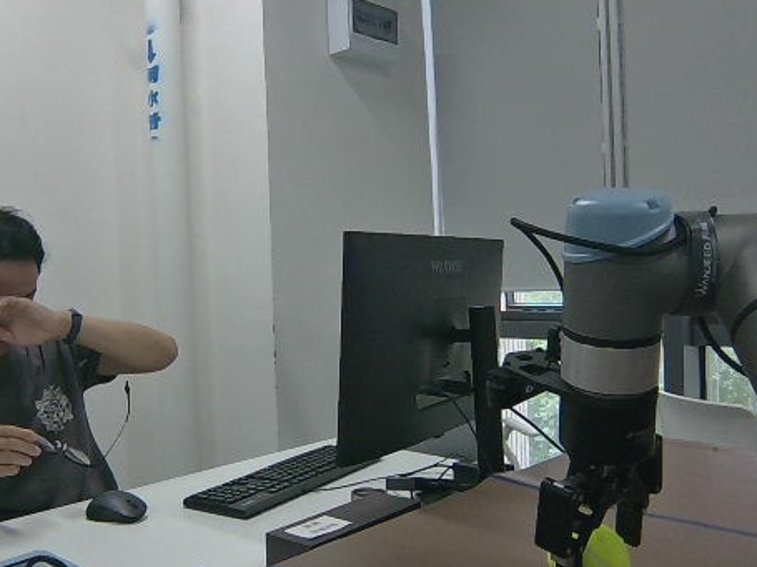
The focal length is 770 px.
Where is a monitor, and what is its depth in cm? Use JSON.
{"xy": [416, 359], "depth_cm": 116.2}
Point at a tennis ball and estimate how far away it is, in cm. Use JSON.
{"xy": [604, 564], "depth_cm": 64.7}
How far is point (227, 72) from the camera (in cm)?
258.6
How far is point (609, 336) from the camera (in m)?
0.574
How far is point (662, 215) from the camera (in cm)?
55.3
